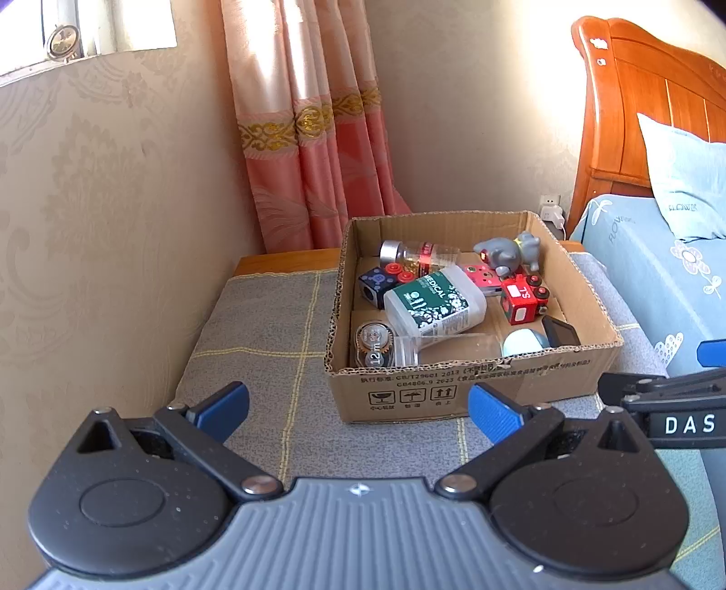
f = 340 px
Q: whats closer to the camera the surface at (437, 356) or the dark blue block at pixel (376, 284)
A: The surface at (437, 356)
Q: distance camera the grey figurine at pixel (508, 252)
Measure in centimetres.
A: Roughly 34.8 centimetres
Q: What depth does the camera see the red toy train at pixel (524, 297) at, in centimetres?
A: Roughly 31.8 centimetres
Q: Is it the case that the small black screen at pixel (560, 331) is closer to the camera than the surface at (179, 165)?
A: Yes
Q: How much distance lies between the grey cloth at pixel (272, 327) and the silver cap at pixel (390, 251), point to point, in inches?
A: Roughly 6.5 inches
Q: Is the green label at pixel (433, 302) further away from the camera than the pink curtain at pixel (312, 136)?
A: No
